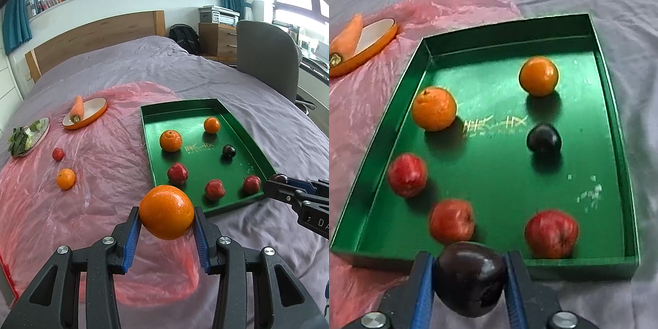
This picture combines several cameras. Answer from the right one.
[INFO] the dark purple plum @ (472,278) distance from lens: 0.103 metres
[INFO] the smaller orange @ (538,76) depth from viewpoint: 0.280 metres
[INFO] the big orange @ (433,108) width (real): 0.045 metres
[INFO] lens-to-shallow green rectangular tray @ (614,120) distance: 0.231 metres
